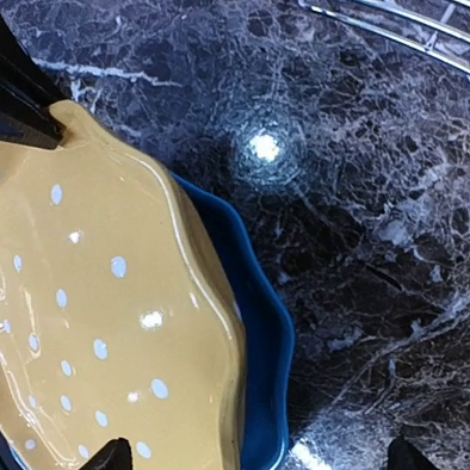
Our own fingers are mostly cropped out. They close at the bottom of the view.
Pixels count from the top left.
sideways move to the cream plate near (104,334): 61 millimetres to the left
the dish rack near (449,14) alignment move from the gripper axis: 93 millimetres to the right; 125 millimetres up
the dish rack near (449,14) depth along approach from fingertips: 135 millimetres
